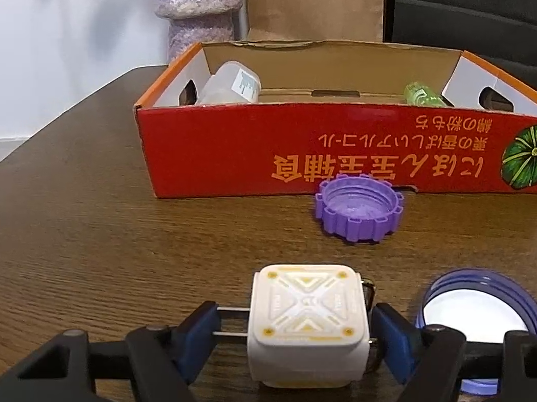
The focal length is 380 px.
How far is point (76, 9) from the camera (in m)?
0.578
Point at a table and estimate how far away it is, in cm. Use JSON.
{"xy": [70, 232], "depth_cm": 23.5}
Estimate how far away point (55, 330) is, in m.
0.168
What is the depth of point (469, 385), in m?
0.143
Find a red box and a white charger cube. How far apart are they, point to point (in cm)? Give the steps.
Red box: at (351, 150), depth ~ 24.9 cm
White charger cube: at (308, 326), depth ~ 12.6 cm
Gap across the image ~ 8.7 cm
Depth gap = 24.9 - 12.6 = 12.3 cm
Straight-line distance = sqrt(gap across the image**2 + depth gap**2) = sqrt(8.7**2 + 12.3**2) = 15.1 cm
